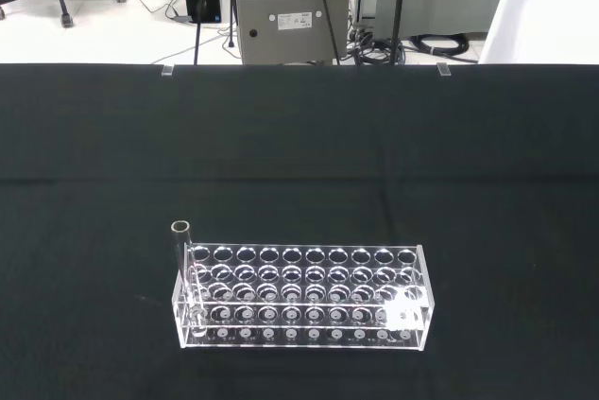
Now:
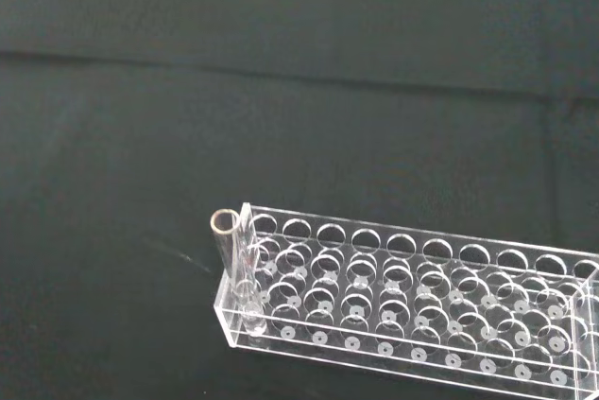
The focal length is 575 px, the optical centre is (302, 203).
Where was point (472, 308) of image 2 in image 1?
[343, 292]
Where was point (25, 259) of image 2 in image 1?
[18, 313]
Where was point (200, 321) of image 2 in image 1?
[158, 335]
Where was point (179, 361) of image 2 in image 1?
[145, 361]
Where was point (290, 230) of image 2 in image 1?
[218, 255]
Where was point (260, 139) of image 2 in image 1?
[189, 219]
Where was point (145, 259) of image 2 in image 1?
[112, 302]
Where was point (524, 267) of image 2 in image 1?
[369, 258]
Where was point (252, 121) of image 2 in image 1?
[183, 209]
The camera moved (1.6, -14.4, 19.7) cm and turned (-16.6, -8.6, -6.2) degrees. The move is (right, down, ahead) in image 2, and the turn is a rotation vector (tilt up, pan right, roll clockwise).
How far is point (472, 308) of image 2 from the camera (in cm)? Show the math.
Same point in image 1: (343, 292)
Lens distortion: small
Corrected for the turn = (343, 292) rotated by (16.6, 8.6, 6.2) degrees = (430, 133)
Parallax in y = 133 - 308 = -175 px
Pixels from centre = 133 - 203 = -70 px
Depth = (focal length * move down - pixels from centre * move ahead) / parallax = (575 * (-14.4) - (-70) * 19.7) / (-175) = (-8280 - (-1379)) / (-175) = -6901 / (-175) = 39.4 cm
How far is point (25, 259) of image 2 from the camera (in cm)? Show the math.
Same point in image 1: (18, 313)
Lens distortion: small
Corrected for the turn = (18, 313) rotated by (16.6, 8.6, 6.2) degrees = (119, 119)
Parallax in y = 119 - 259 = -140 px
Pixels from centre = 119 - 203 = -84 px
Depth = (focal length * move down - pixels from centre * move ahead) / parallax = (575 * (-14.4) - (-84) * 19.7) / (-140) = (-8280 - (-1654.8)) / (-140) = -6625.2 / (-140) = 47.3 cm
